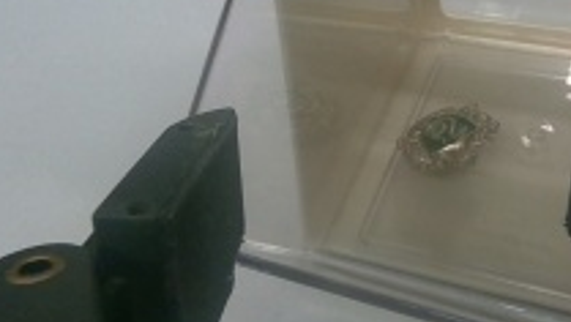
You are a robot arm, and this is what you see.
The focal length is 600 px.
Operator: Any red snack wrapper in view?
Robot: no
